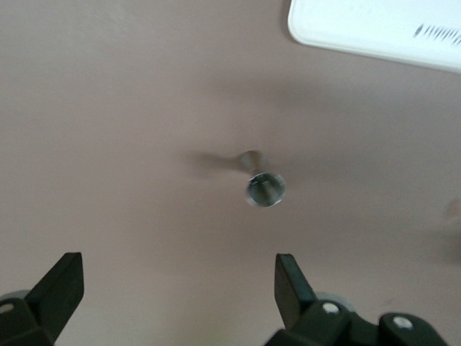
The straight-line distance between the gripper tips and the silver jigger at (265, 186) is 0.27 m.
